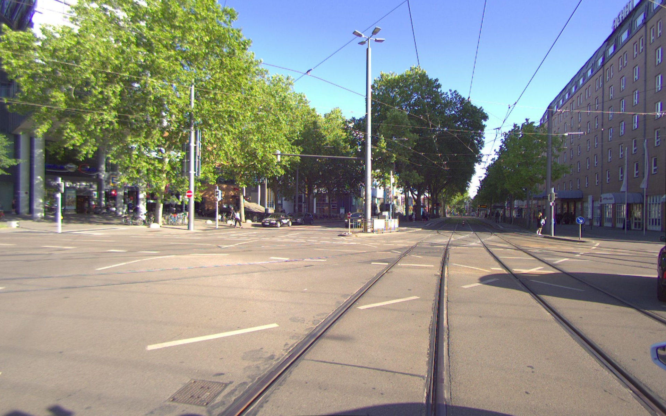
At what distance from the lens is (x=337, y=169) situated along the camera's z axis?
191ft

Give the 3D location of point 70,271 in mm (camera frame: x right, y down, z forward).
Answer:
(-6509, 1441, 8373)

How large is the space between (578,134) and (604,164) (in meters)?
11.8

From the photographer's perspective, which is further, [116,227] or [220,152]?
[220,152]

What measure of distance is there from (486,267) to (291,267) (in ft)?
18.2

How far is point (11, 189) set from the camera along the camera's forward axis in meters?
42.2

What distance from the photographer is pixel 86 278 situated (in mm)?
7579

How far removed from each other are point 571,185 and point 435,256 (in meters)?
62.2

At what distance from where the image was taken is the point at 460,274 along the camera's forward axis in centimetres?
852

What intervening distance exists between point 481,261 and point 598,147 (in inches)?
2055

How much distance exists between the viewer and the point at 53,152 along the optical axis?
91.3 feet

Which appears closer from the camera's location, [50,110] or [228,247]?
[228,247]

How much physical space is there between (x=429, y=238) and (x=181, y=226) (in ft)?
71.0

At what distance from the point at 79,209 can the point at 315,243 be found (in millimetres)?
52336

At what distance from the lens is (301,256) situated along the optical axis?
463 inches

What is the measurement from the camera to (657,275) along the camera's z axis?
18.9 feet

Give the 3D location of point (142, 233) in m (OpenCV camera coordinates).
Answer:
(-13.47, 1.55, 23.74)

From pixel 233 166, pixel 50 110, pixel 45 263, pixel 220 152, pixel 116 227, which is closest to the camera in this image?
pixel 45 263

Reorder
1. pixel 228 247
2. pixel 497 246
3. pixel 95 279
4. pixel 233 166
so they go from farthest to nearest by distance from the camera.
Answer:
1. pixel 233 166
2. pixel 497 246
3. pixel 228 247
4. pixel 95 279

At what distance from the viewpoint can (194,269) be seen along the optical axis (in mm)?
8959

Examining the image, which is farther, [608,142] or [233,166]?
[608,142]

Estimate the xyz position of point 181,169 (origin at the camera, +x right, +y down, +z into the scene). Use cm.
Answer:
(-1252, -321, 2771)

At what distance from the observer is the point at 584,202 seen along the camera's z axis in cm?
5586
